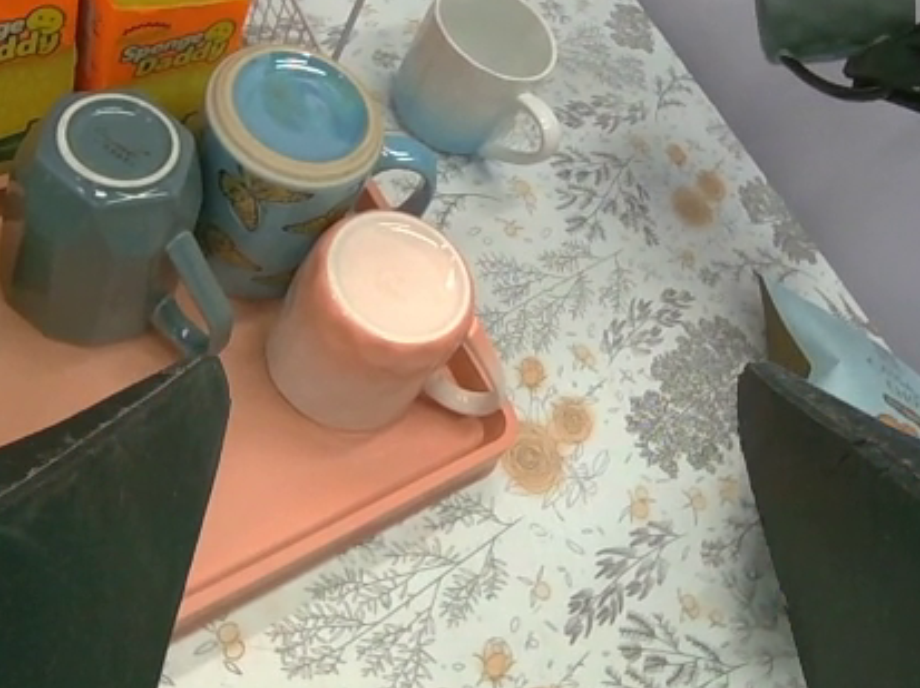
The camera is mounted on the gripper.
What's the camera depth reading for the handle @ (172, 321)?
415 mm.
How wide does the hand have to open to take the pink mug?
104 mm.
